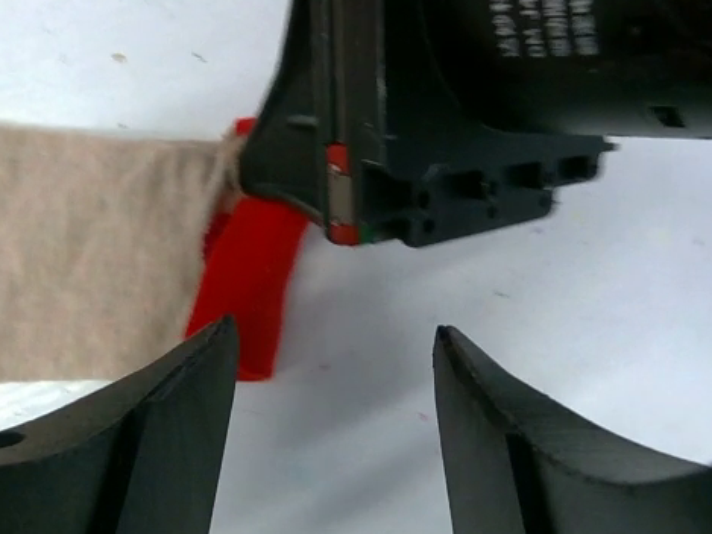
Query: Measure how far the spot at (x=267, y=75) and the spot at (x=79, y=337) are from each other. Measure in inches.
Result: Around 4.3 inches.
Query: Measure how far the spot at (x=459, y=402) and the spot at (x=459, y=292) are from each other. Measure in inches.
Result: Around 4.4 inches.
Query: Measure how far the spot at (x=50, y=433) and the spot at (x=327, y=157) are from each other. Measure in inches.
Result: Around 2.6 inches.
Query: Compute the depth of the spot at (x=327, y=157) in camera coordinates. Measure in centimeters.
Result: Around 11.6 centimeters.
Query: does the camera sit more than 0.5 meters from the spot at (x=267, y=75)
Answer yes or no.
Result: No.
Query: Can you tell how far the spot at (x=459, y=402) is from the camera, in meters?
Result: Around 0.120 meters.
